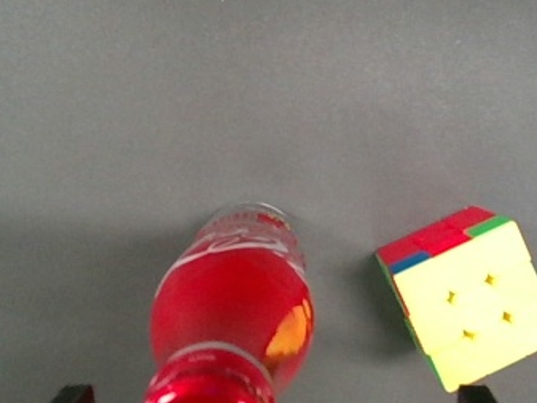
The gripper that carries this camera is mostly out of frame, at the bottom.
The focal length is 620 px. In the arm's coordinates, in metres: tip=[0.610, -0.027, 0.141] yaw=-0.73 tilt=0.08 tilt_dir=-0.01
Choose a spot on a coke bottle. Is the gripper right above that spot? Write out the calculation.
Coke bottle: pixel (222, 370)
Spot straight below the gripper: (270, 396)
Error right in the picture: about -0.009 m
Error up in the picture: about 0.016 m
Picture right, in the arm's axes = (cos(yaw), sin(yaw)) = (cos(-0.73), sin(-0.73)) = (0.745, -0.667)
Picture up, in the arm's axes = (-sin(yaw), cos(yaw)) = (0.667, 0.745)
Move = error right * picture right + error up * picture up = -0.009 * (0.745, -0.667) + 0.016 * (0.667, 0.745) = (0.004, 0.018) m
New position = tip + move = (0.610, -0.027) + (0.004, 0.018) = (0.614, -0.009) m
Distance to move = sqrt(0.004^2 + 0.018^2) = 0.018 m
Lined up (within 0.02 m)? 0.018 < 0.02, so yes
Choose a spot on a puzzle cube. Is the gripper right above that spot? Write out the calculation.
Puzzle cube: pixel (470, 297)
Spot straight below the gripper: (270, 396)
Error right in the picture: about 0.082 m
Error up in the picture: about -0.002 m
Picture right, in the arm's axes = (cos(yaw), sin(yaw)) = (cos(-0.73), sin(-0.73)) = (0.745, -0.667)
Picture up, in the arm's axes = (-sin(yaw), cos(yaw)) = (0.667, 0.745)
Move = error right * picture right + error up * picture up = 0.082 * (0.745, -0.667) + (-0.002) * (0.667, 0.745) = (0.060, -0.056) m
New position = tip + move = (0.610, -0.027) + (0.060, -0.056) = (0.670, -0.083) m
Distance to move = sqrt(0.060^2 + (-0.056)^2) = 0.082 m
Lined up (within 0.02 m)? 0.082 >= 0.02, so no
